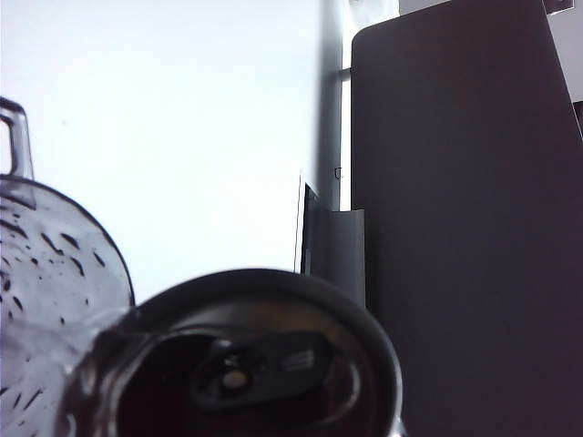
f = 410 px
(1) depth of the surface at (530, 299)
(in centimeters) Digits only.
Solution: 48.5
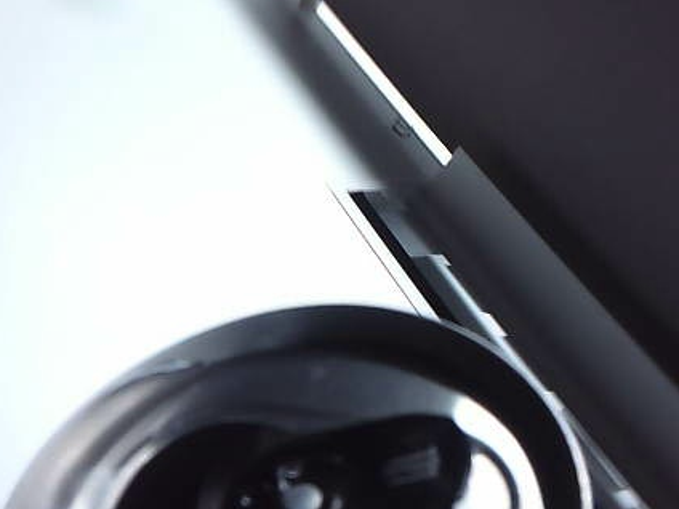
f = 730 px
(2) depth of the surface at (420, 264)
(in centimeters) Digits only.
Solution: 55.1
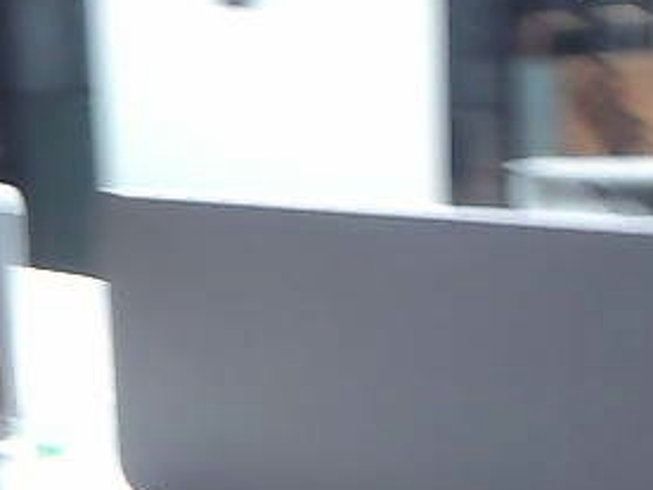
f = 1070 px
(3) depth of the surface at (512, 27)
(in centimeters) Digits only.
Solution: 548.7
